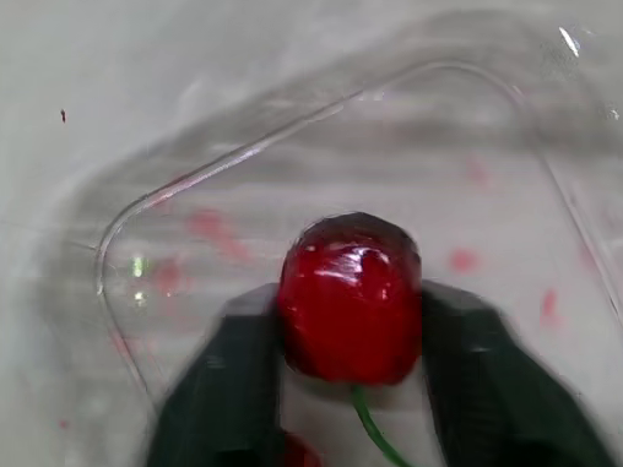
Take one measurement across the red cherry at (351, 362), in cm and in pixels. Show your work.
Actual size ≈ 2.3 cm
Endpoints: (296, 370), (420, 353)
Size in the image = √((420 − 296)² + (370 − 353)²) = 125 px
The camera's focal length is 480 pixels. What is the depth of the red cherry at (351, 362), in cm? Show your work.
Distance = focal length × actual size / size in the image = 480 × 2.3 / 125 = 8.8 cm
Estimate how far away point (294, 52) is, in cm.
11.7
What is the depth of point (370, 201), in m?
0.117
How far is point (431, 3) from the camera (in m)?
0.117
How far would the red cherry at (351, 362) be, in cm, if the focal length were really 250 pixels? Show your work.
Distance = focal length × actual size / size in the image = 250 × 2.3 / 125 = 4.6 cm
